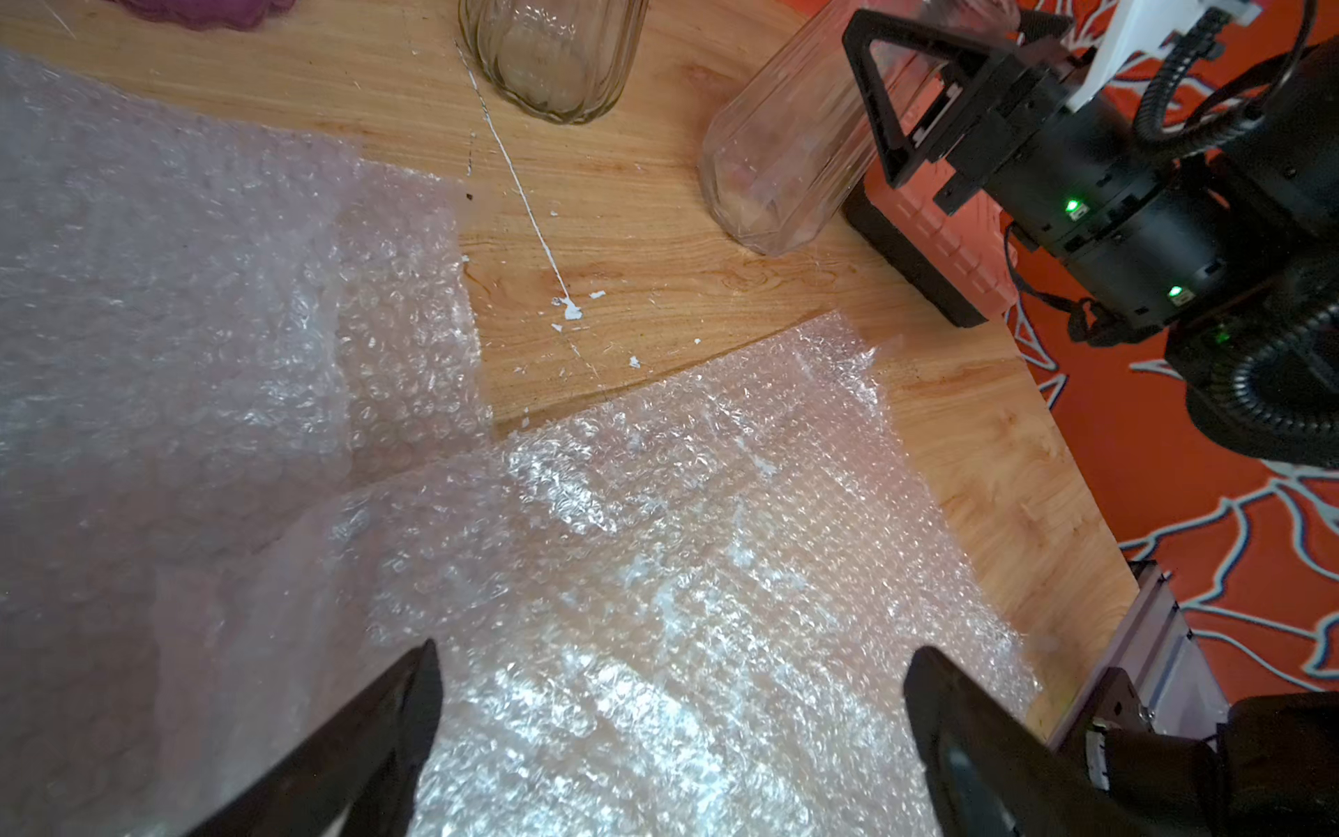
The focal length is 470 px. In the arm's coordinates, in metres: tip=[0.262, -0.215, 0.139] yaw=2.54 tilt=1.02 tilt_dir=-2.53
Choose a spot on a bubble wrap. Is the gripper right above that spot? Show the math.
Bubble wrap: pixel (681, 577)
Where the gripper would land: (529, 662)
Error right in the image ≈ 0.070 m
Error up in the image ≈ 0.035 m
Image right, in the arm's axes = (cos(yaw), sin(yaw)) = (cos(2.54), sin(2.54)) = (-0.824, 0.566)
Image up, in the arm's axes = (-sin(yaw), cos(yaw)) = (-0.566, -0.824)
Move = error right × image right + error up × image up = 0.070 × (-0.824, 0.566) + 0.035 × (-0.566, -0.824) = (-0.077, 0.011) m
New position = tip + move = (0.262, -0.215) + (-0.077, 0.011) = (0.185, -0.204) m
Length of the move = √((-0.077)² + 0.011²) = 0.078 m
Lined up (within 0.02 m)? 0.078 ≥ 0.02, so no
